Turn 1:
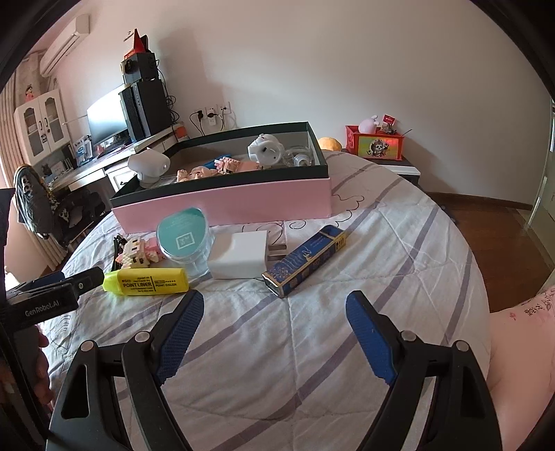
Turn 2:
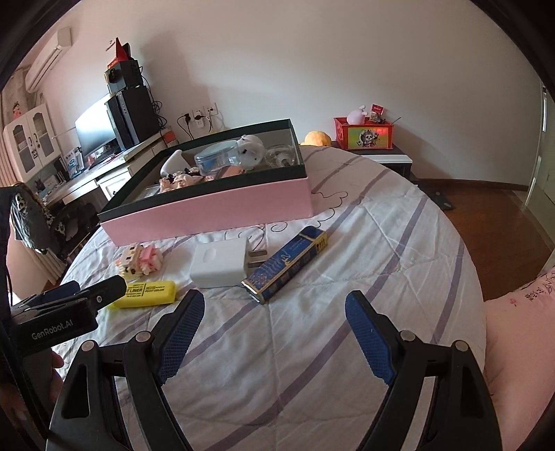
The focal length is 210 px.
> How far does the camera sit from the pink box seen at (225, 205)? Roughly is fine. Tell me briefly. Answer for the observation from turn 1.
About 21 cm from the camera.
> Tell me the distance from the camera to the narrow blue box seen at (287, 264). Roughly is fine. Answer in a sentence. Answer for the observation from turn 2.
That's 16 cm.
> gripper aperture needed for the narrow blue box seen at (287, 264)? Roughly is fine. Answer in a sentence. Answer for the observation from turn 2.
My estimate is 2 cm.
